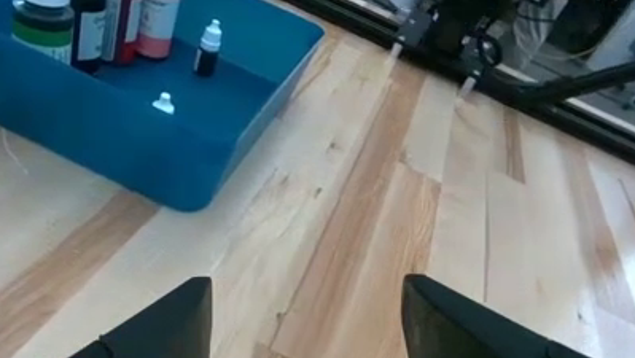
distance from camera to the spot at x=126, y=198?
0.314 m
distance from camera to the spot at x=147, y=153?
0.296 m
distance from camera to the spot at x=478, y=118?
0.655 m
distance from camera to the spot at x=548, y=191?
0.565 m
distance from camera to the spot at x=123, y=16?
0.410 m
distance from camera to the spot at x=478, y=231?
0.445 m
